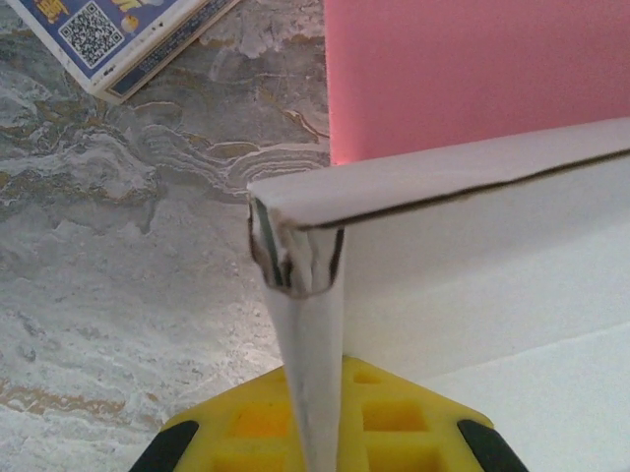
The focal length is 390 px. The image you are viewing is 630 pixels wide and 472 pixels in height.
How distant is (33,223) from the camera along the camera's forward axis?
0.441 ft

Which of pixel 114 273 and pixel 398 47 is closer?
pixel 398 47

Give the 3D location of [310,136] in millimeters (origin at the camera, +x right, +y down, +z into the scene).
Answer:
(-3, -35, 135)

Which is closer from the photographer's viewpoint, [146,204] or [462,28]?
[462,28]

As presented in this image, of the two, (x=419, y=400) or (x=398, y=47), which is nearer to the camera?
(x=419, y=400)

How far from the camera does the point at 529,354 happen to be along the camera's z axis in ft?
0.392

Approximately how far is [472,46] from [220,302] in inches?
4.54

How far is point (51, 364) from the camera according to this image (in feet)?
0.462

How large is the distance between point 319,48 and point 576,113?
8.2cm

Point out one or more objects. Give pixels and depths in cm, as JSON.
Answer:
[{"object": "box panel", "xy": [482, 246], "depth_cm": 9.6}]

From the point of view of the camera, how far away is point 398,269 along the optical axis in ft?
0.307

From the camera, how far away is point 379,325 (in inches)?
3.88

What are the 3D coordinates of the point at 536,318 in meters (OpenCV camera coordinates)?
(0.064, 0.024, 0.113)

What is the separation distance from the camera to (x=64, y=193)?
13.4 cm

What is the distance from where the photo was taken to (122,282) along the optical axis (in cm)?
13.8

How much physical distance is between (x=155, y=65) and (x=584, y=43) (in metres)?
0.128

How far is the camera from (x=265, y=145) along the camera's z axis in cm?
13.5

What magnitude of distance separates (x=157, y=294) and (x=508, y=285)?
4.55 inches
